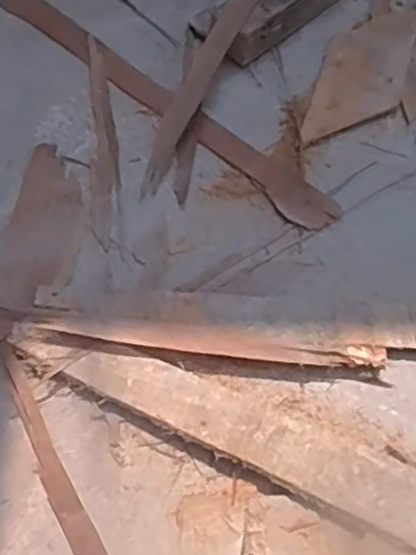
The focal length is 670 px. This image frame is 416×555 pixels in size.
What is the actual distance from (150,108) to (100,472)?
41.0cm

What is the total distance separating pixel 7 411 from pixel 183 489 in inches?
6.59

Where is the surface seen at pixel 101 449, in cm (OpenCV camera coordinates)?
(-9.4, 14.8, 59.2)

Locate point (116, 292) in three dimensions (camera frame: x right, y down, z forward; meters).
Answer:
(-0.090, 0.013, 0.647)

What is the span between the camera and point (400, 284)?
684mm

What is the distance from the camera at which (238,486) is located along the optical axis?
0.584 metres

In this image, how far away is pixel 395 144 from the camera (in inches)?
29.84

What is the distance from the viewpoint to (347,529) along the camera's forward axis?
0.557 meters

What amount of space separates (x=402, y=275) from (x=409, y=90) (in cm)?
24.1

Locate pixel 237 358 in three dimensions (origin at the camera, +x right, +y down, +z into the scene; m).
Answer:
(0.025, 0.071, 0.616)

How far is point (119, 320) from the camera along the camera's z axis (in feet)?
2.055

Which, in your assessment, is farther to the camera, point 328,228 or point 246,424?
point 328,228

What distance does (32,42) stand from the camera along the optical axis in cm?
81.5

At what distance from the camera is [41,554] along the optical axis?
54.9 cm

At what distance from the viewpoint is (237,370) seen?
0.627m

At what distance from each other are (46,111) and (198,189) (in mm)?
207

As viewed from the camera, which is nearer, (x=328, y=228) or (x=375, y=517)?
(x=375, y=517)

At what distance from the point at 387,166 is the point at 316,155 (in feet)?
0.254

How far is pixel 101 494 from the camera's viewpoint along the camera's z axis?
1.888ft

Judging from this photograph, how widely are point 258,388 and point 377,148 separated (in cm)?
31.2
